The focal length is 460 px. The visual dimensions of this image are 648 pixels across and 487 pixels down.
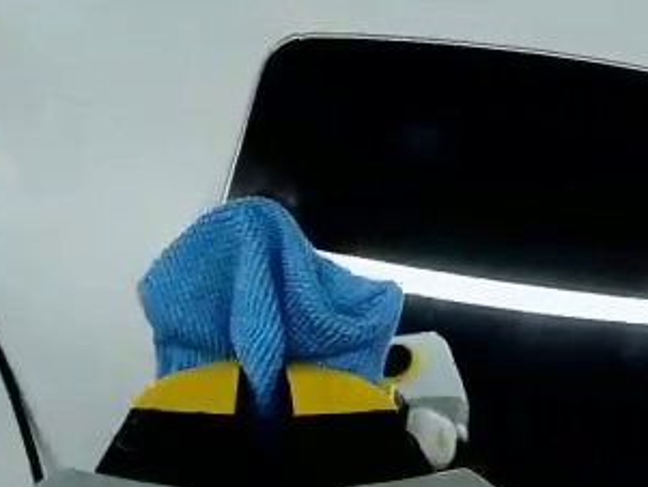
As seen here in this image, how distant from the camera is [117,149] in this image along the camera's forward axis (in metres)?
0.179

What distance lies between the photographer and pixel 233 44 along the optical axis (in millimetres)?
185

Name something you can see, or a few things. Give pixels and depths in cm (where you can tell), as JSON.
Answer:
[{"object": "blue cloth", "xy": [263, 291], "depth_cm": 11.3}, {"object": "mirror", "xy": [539, 201]}]

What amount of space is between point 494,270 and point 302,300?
0.213 feet

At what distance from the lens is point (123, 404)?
148 millimetres

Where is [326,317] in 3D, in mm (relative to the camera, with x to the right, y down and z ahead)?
(1, 19, 113)

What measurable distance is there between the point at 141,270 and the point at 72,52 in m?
0.138

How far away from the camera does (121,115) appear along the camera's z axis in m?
0.184

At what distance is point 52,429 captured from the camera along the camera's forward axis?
0.148 metres

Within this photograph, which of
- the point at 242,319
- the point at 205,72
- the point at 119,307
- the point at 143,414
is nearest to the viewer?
the point at 143,414

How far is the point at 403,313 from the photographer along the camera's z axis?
5.50 inches

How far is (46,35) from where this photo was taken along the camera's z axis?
0.697 feet

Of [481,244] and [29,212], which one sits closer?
[481,244]

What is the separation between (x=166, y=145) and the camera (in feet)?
0.575

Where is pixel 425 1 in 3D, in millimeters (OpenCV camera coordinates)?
(49, -103, 176)

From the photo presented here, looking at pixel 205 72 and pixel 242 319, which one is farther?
pixel 205 72

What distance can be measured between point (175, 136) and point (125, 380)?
10.0 centimetres

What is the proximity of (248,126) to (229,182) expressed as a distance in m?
0.024
